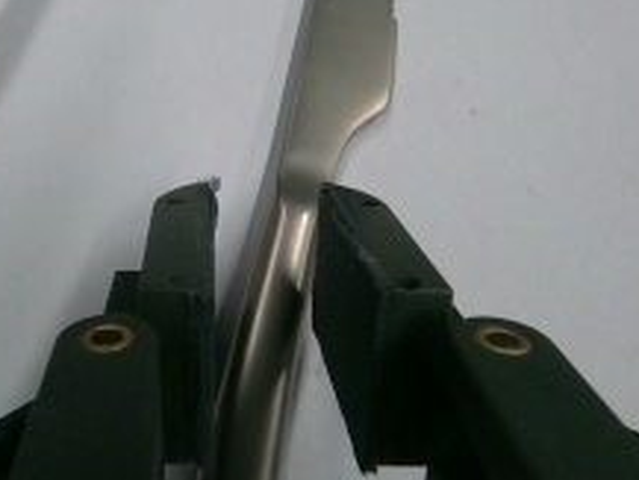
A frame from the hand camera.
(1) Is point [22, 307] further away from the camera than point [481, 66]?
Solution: No
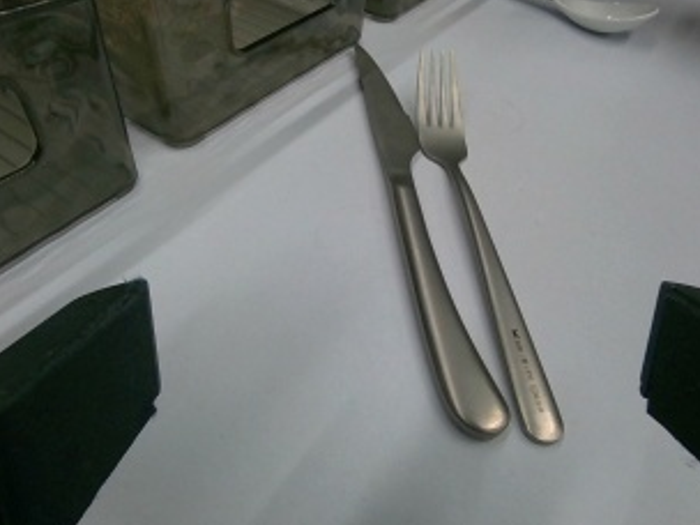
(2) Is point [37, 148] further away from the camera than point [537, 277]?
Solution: No
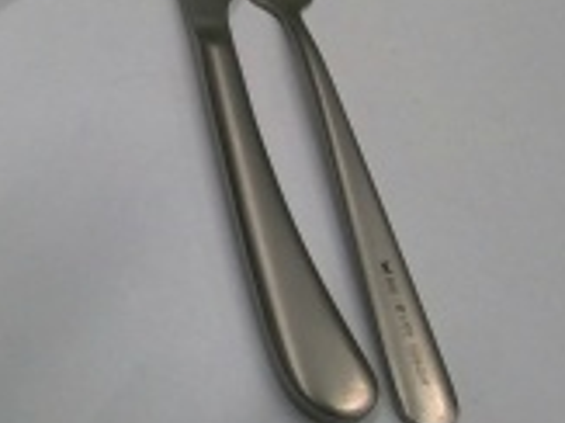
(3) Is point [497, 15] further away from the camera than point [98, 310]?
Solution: Yes
